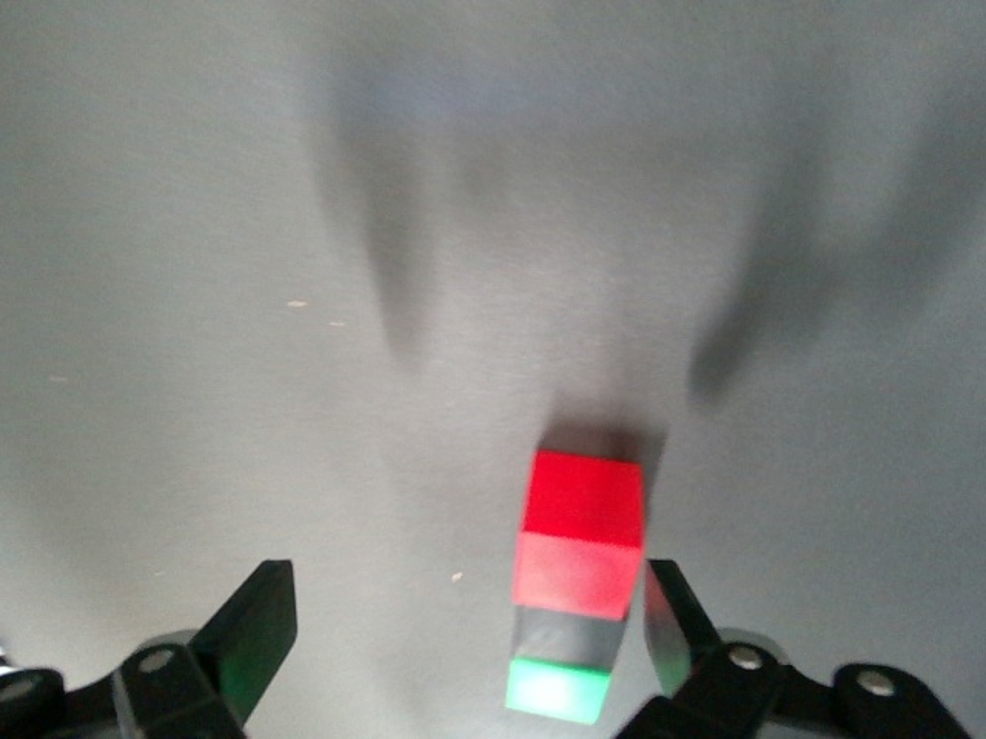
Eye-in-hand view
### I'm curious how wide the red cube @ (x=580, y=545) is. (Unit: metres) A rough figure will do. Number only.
0.03

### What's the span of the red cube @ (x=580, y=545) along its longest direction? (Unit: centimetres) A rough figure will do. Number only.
5

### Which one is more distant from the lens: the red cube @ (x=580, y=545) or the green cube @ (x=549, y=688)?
green cube

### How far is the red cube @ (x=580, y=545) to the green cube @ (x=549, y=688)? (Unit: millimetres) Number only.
86

